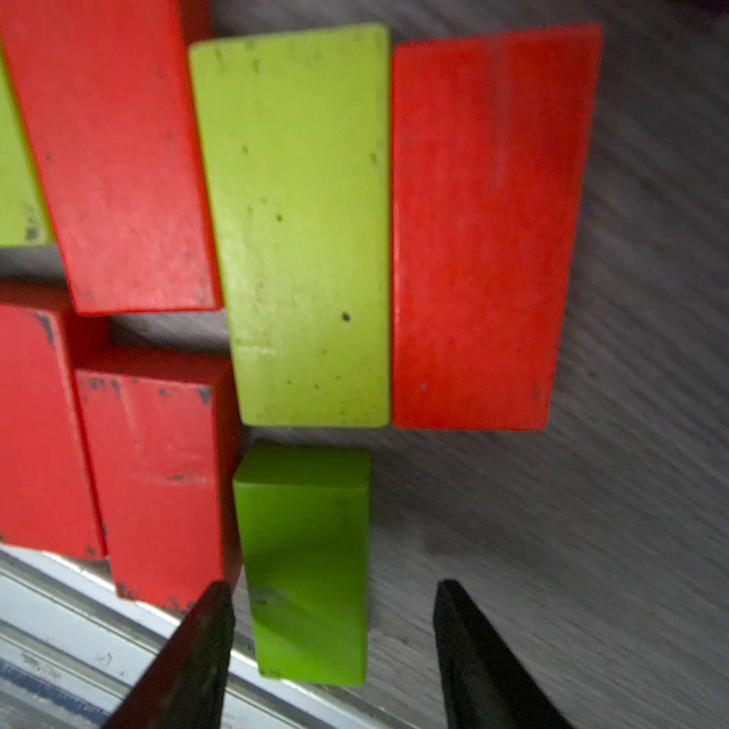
- gripper opening for the green block: 2.9 cm
- the green block span: 6.1 cm
